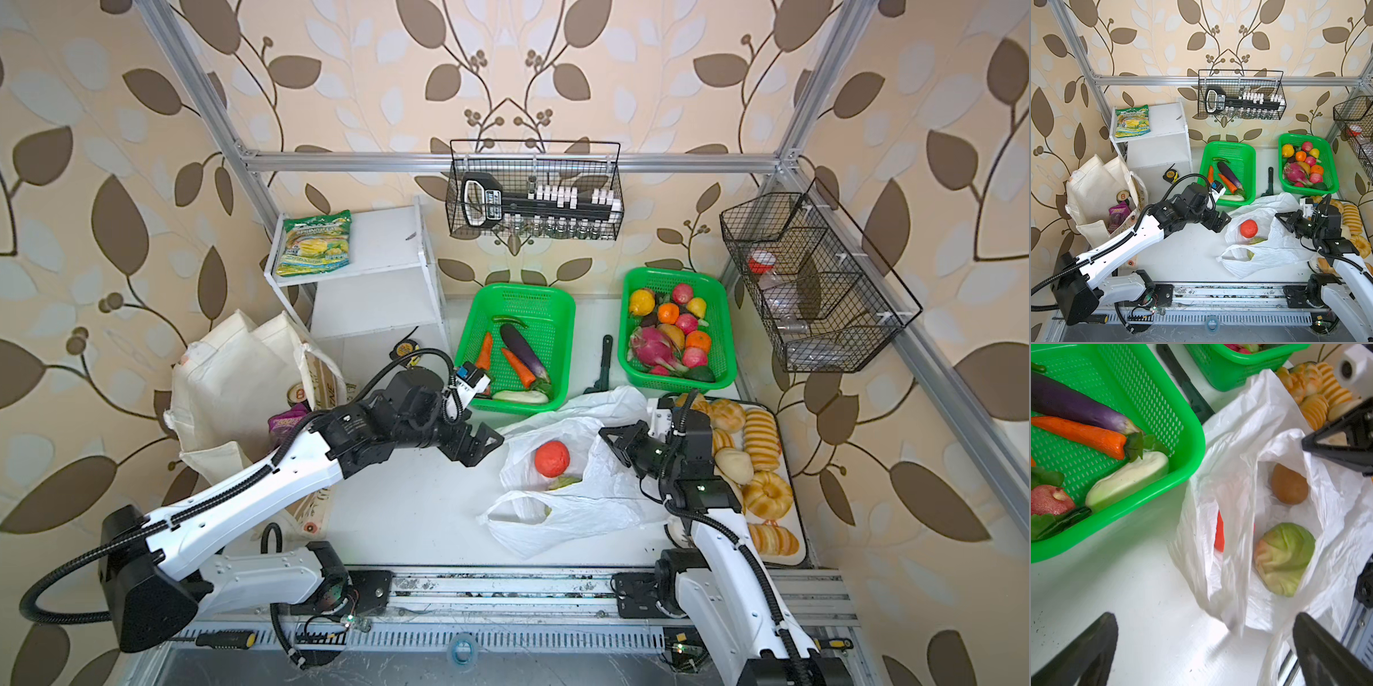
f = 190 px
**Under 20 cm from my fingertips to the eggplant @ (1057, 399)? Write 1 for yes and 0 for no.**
0

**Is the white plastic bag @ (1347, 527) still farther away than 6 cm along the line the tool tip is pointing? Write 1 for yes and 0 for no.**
1

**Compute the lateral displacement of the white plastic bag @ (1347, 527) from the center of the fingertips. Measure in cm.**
Right: 18.7 cm

